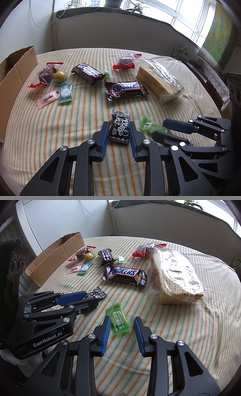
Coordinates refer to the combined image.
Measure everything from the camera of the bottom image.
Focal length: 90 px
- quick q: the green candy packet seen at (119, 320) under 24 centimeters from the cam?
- yes
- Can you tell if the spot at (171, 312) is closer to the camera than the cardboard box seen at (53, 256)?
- yes
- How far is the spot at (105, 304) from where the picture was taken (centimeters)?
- It's 14.3 centimeters away.
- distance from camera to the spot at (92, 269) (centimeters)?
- Roughly 20.5 centimeters.
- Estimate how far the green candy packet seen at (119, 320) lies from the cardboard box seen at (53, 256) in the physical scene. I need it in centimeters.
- They're about 27.8 centimeters apart.
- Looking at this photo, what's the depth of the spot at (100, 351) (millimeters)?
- Its depth is about 61 millimeters.
